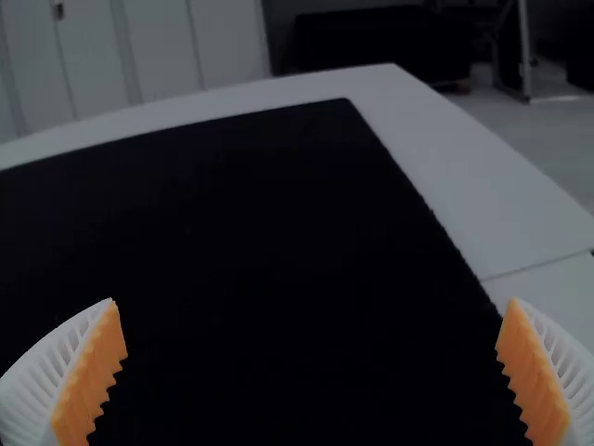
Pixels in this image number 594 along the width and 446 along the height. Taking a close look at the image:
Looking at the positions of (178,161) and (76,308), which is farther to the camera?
(178,161)

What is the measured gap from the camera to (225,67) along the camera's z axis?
132.60 inches

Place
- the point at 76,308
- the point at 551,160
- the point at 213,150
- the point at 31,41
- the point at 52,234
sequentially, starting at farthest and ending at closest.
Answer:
the point at 31,41 > the point at 551,160 > the point at 213,150 > the point at 52,234 > the point at 76,308

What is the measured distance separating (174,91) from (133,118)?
8.613ft

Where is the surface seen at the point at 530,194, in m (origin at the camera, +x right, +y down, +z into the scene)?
(0.262, -0.044, 0.540)

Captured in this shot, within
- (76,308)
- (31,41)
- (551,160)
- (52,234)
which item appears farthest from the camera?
(31,41)

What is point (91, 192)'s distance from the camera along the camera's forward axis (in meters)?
0.65

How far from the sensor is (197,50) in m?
3.27

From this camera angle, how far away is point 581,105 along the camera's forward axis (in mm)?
2990

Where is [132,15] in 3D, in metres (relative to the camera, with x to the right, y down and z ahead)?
(-1.179, -1.492, 3.048)

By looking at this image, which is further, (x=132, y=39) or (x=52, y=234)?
(x=132, y=39)

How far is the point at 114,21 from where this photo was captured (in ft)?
10.01

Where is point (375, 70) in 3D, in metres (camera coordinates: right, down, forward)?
(0.156, -0.353, 1.062)

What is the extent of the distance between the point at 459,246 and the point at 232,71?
319.5cm

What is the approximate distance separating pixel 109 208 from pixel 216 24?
2.95 metres

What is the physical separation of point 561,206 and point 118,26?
3.32 meters

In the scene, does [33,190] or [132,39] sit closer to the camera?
[33,190]

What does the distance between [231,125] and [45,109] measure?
10.432ft

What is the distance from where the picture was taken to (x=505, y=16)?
9.224ft

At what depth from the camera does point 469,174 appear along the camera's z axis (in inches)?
23.57

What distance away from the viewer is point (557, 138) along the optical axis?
254.2 centimetres

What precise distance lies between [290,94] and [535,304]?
27.11 inches

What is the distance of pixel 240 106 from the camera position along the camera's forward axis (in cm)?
91.7
